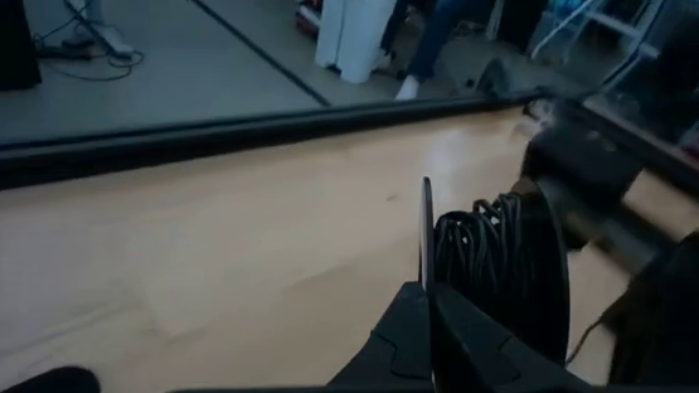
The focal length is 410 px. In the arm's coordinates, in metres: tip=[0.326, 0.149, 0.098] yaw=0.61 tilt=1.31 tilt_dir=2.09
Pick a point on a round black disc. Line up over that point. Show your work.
Round black disc: at (523, 284)
Going straight down, the gripper lands: below the image
Offset right in the image ≈ 0.031 m
Offset up in the image ≈ 0.016 m
Image right, in the arm's axes = (cos(yaw), sin(yaw)) = (cos(0.61), sin(0.61)) = (0.820, 0.573)
Image up, in the arm's axes = (-sin(yaw), cos(yaw)) = (-0.573, 0.820)
Move = offset right × image right + offset up × image up = 0.031 × (0.820, 0.573) + 0.016 × (-0.573, 0.820) = (0.016, 0.031) m
Target = tip + move = (0.326, 0.149) + (0.016, 0.031) = (0.342, 0.180) m
Distance to move = √(0.016² + 0.031²) = 0.035 m
Lined up to begin with (within 0.02 m)? 0.035 ≥ 0.02, so no
